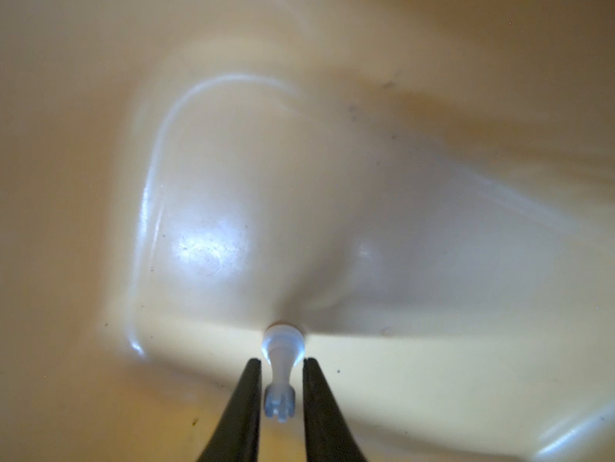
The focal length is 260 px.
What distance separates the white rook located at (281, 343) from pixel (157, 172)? Roughly 7.6 cm.
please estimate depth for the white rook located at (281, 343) The depth is 10.5 cm.
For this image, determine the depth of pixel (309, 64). Approximately 7.4 cm.
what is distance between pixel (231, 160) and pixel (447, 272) approx 8.5 cm
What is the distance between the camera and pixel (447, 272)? It's roughly 10.0 cm from the lens.
